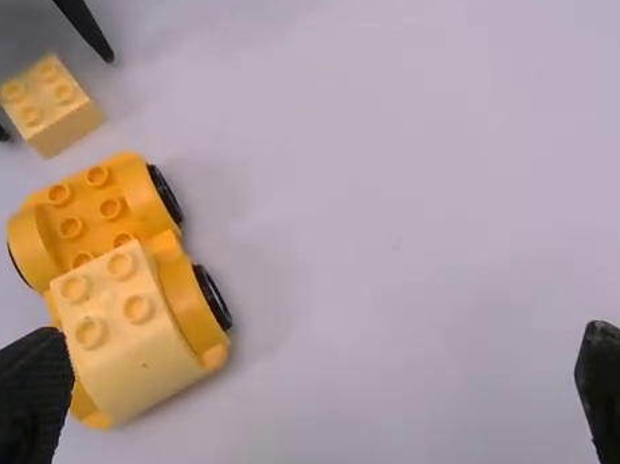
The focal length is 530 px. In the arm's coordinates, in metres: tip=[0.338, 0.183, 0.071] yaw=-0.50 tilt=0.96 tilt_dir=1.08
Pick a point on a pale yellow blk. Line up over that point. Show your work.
Pale yellow blk: pixel (125, 331)
Going straight down, the gripper lands at: (328, 402)
Gap right in the image ≈ -0.065 m
Gap up in the image ≈ 0.018 m
Image right, in the arm's axes = (cos(yaw), sin(yaw)) = (cos(-0.50), sin(-0.50)) = (0.878, -0.479)
Image up, in the arm's axes = (-sin(yaw), cos(yaw)) = (0.479, 0.878)
Move = gap right × image right + gap up × image up = -0.065 × (0.878, -0.479) + 0.018 × (0.479, 0.878) = (-0.048, 0.047) m
Goal = tip + move = (0.338, 0.183) + (-0.048, 0.047) = (0.290, 0.230) m
Length of the move = √((-0.048)² + 0.047²) = 0.067 m
Lined up to begin with (within 0.02 m)? 0.067 ≥ 0.02, so no
